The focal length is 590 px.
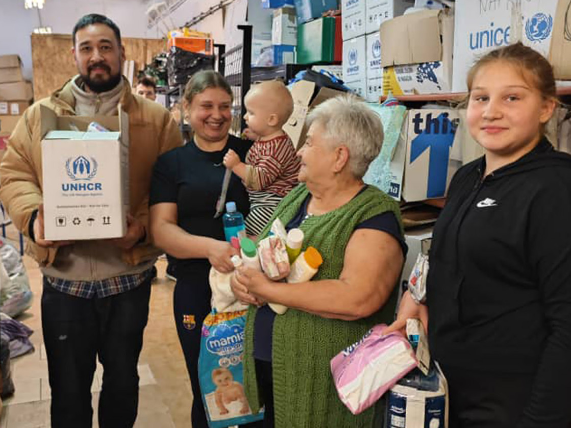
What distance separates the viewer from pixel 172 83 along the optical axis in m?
5.12

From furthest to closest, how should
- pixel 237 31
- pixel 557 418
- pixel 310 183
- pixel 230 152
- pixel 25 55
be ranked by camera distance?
pixel 25 55, pixel 237 31, pixel 230 152, pixel 310 183, pixel 557 418

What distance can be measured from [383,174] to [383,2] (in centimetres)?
100

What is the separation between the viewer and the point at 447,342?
1.30 m

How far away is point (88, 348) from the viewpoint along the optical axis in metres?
2.03

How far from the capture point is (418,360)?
1375mm

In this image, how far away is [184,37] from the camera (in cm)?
524

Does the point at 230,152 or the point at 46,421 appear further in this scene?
the point at 46,421

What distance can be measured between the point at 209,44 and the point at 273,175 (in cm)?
376

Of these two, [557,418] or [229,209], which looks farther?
[229,209]

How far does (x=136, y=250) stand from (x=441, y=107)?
1318 mm

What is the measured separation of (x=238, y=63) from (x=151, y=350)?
190 cm

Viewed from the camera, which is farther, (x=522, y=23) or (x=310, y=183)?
(x=522, y=23)

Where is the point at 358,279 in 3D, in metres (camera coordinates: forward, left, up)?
(1.50, -0.19, -0.17)

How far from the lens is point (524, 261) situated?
117 cm

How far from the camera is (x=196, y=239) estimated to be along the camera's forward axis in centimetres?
189

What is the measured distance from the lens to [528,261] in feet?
3.83

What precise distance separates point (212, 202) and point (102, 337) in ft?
2.04

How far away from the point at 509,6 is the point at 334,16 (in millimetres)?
1781

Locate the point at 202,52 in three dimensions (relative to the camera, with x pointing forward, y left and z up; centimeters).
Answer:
(528, 74, 144)

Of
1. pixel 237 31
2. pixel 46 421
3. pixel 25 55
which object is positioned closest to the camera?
pixel 46 421

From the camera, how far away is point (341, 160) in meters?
1.59

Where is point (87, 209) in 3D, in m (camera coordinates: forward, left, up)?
(1.70, 0.57, 0.01)
